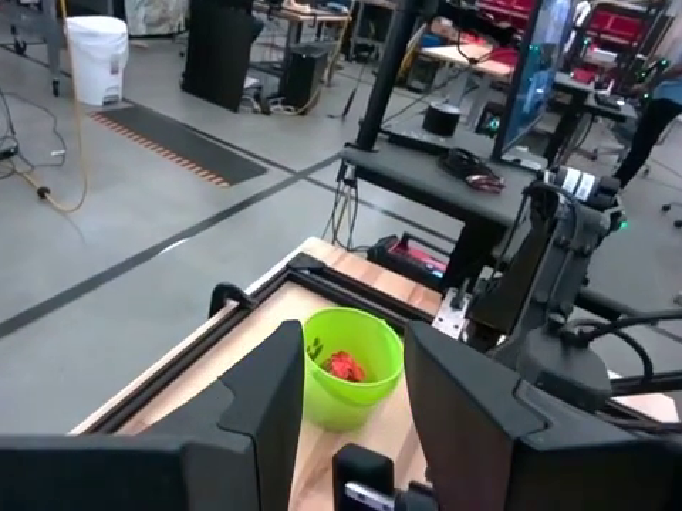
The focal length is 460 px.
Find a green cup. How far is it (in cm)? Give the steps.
Location: (343, 328)
Edge pixels: (352, 309), (354, 427)
Size in the image = √((354 - 352)² + (427 - 309)²) = 118 px
Actual size ≈ 16.4 cm
Depth = focal length · actual size / size in the image = 460 · 16.4 / 118 = 63.9 cm
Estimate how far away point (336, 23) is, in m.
5.346
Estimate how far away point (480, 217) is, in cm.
102.7
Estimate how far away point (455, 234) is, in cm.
310.5
